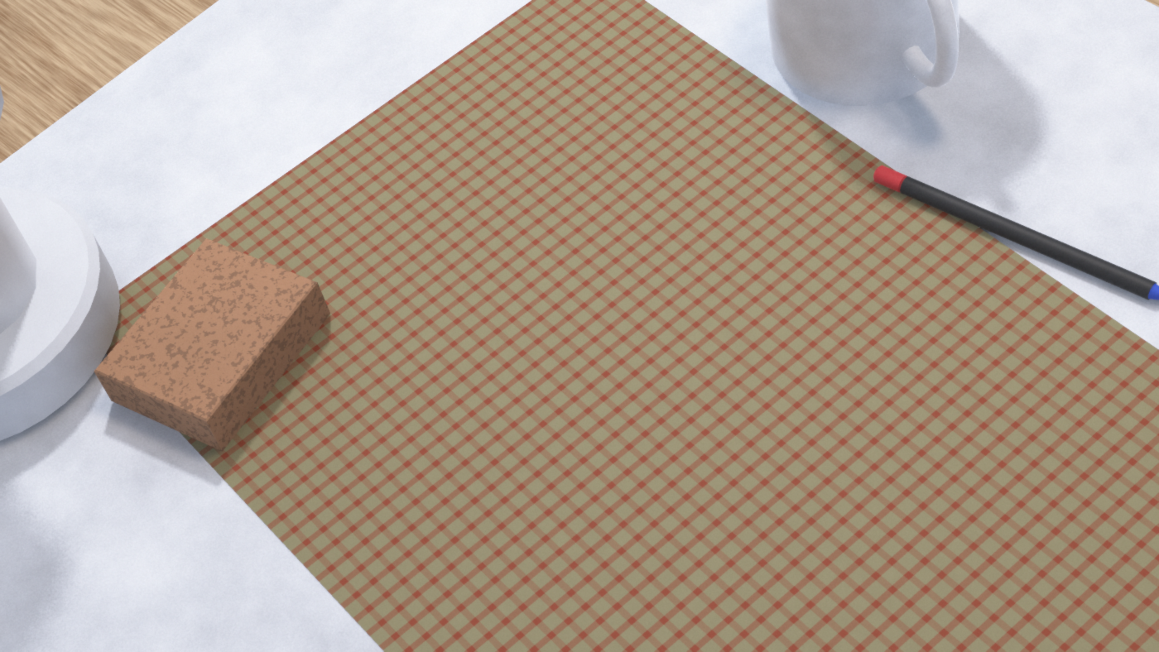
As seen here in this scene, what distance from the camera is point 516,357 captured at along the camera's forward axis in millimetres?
876

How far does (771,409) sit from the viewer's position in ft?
2.747

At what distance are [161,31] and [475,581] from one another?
139.5 centimetres

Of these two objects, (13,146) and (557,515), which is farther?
(13,146)

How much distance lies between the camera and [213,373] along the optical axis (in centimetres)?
86.6

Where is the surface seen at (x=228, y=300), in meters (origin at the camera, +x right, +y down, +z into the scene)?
(-0.158, -0.011, 0.890)

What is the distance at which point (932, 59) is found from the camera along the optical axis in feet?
3.042

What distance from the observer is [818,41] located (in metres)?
0.911

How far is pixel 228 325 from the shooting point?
0.881 meters

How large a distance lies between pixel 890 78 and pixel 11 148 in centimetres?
130.4

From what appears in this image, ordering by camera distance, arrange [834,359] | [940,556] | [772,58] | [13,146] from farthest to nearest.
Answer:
[13,146] → [772,58] → [834,359] → [940,556]

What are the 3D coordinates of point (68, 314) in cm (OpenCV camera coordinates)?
(-22.9, -0.5, 88.7)

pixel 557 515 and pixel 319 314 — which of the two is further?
pixel 319 314

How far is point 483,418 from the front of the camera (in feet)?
2.816

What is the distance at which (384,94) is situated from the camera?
3.254 feet

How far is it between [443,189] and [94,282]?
0.168m

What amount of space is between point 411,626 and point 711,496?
0.439 ft
